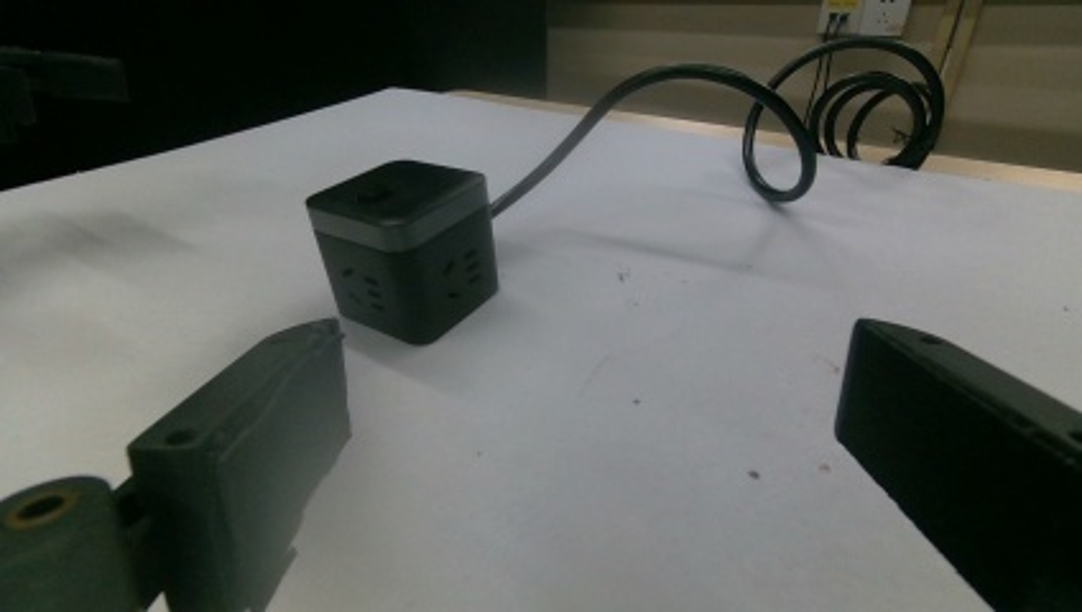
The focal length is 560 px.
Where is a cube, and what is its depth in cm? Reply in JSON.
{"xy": [401, 251], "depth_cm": 21.0}
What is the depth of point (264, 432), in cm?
6.7
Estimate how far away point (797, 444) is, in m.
0.18
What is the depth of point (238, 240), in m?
0.34
